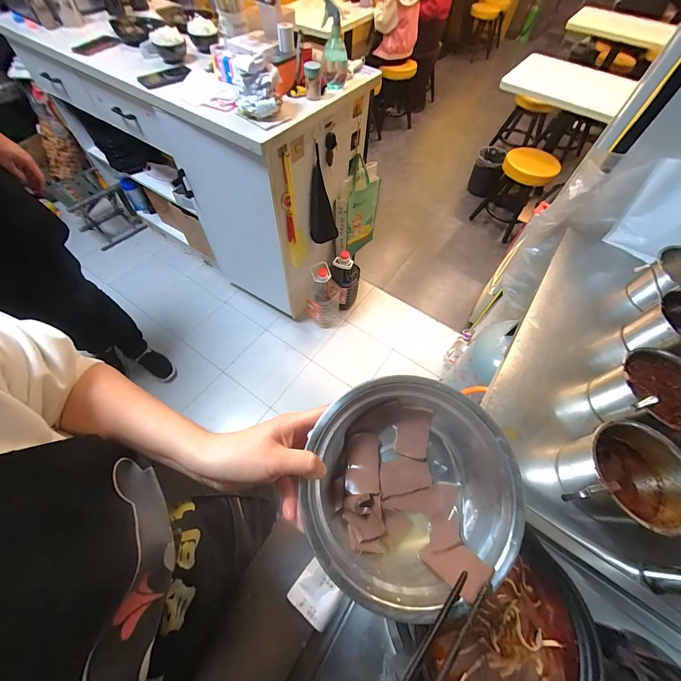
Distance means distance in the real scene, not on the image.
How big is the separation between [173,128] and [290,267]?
58.7 cm

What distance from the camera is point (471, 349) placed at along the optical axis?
1098 mm

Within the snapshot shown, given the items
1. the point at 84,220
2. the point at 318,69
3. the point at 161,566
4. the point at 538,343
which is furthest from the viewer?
the point at 84,220

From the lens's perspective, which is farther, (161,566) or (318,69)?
(318,69)

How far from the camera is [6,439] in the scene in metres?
0.199

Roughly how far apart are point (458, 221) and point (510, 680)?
8.452ft

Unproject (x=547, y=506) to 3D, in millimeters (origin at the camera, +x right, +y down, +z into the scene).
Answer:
(369, 295, 541)

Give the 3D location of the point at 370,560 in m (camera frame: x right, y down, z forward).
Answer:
(0.027, 0.204, 0.282)

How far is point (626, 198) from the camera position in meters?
0.849

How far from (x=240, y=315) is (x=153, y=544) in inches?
54.71

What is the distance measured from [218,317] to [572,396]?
1462 millimetres

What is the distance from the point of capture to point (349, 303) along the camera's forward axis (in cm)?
158.1

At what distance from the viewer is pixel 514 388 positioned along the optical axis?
620 millimetres

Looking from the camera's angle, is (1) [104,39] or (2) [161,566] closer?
(2) [161,566]

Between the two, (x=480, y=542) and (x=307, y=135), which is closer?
(x=480, y=542)

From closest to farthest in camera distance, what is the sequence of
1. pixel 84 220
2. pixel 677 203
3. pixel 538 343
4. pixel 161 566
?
pixel 161 566 < pixel 538 343 < pixel 677 203 < pixel 84 220

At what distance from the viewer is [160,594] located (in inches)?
9.60

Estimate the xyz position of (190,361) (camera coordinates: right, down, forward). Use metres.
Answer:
(-0.718, 0.101, 1.458)

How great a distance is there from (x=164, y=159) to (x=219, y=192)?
543 mm

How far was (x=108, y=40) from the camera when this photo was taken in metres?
1.057

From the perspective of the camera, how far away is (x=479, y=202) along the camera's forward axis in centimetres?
239.8

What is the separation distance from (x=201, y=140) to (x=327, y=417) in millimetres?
1053

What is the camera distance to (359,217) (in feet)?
4.936
